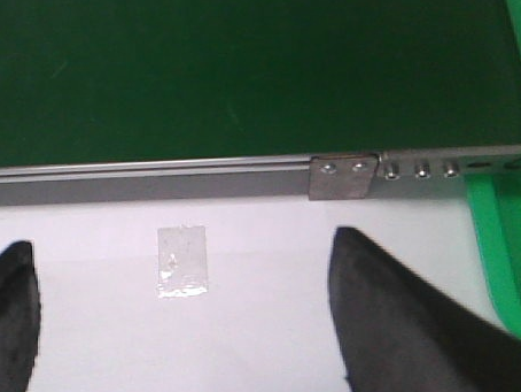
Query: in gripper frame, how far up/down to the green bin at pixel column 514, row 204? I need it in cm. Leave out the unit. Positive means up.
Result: -8.8
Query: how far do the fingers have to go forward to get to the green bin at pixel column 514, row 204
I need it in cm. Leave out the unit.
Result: 19.3
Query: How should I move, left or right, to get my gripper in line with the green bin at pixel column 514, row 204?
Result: right
